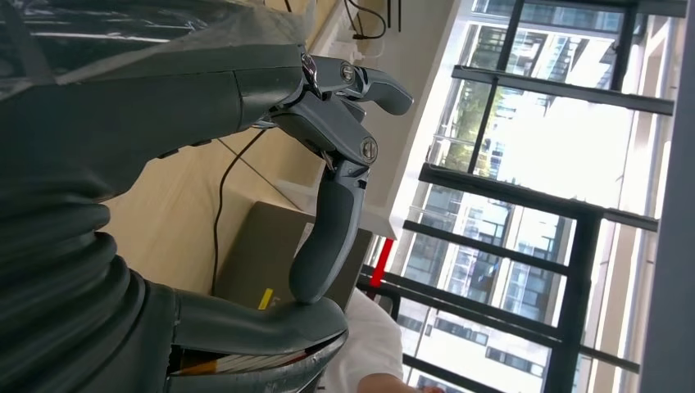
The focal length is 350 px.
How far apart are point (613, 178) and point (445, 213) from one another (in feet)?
4.63

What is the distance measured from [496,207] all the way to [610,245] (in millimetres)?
942

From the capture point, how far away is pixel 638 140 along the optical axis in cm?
299.5

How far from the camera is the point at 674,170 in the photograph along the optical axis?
2507 millimetres

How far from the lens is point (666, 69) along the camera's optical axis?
122.58 inches

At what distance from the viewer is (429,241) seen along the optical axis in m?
3.13

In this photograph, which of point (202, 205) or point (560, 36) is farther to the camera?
point (560, 36)

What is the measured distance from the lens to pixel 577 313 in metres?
2.62

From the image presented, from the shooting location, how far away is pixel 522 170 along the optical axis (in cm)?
309.8

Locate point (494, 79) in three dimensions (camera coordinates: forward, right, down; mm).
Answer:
(3253, 1331, -1114)

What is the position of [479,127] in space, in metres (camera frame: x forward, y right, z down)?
(3.241, 1.187, -0.669)

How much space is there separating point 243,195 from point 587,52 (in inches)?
148.88

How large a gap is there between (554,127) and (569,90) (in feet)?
1.19

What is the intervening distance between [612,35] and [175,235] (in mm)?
4093

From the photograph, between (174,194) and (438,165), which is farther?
(438,165)

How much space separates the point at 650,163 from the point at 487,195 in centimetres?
135.7

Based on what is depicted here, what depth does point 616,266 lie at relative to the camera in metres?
2.82

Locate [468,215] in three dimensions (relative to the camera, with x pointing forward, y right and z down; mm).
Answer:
(3095, 1031, 138)

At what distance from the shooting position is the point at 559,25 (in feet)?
10.88

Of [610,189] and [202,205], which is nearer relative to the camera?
[202,205]

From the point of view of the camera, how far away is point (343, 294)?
50.4cm
